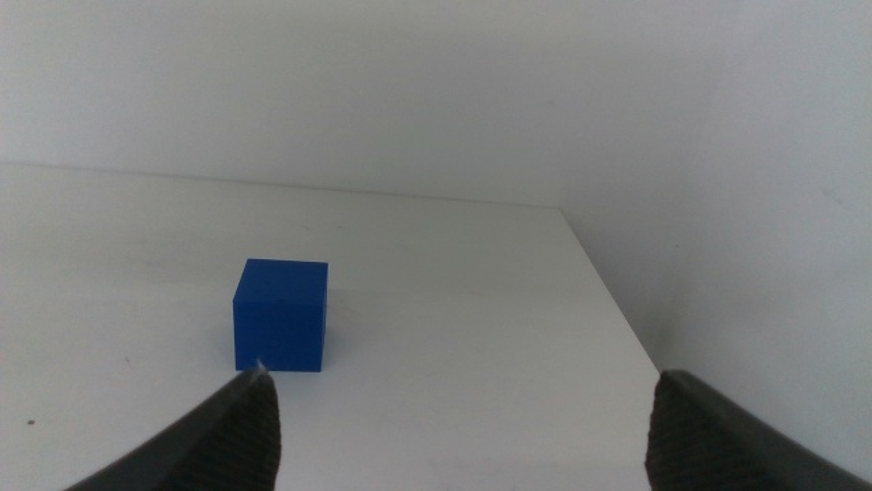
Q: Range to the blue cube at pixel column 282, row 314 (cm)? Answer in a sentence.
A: The camera is separated from the blue cube at pixel column 282, row 314 by 36.3 cm.
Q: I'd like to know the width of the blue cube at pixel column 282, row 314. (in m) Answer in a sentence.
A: Edge to edge, the blue cube at pixel column 282, row 314 spans 0.053 m.
